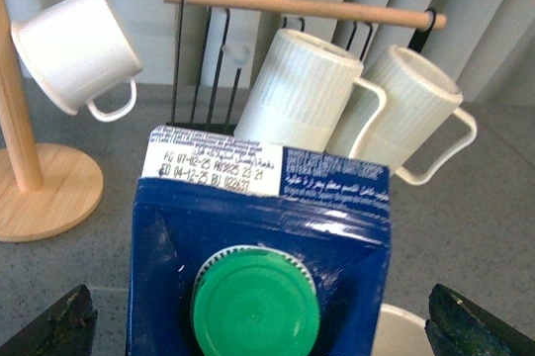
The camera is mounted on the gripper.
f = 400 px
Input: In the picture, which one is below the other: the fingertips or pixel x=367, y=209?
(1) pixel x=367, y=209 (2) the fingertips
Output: 2
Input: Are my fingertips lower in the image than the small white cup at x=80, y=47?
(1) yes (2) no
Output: 1
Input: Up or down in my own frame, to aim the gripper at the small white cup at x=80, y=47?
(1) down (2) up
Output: 2
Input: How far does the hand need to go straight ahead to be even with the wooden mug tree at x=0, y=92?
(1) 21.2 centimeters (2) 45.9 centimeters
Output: 1
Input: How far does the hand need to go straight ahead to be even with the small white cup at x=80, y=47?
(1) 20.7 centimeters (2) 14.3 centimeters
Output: 1
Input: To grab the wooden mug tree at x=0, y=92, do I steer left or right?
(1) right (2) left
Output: 2
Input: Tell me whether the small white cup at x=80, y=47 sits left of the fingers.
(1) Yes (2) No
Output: 1
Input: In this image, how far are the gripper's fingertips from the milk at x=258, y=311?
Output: 1.4 centimeters.
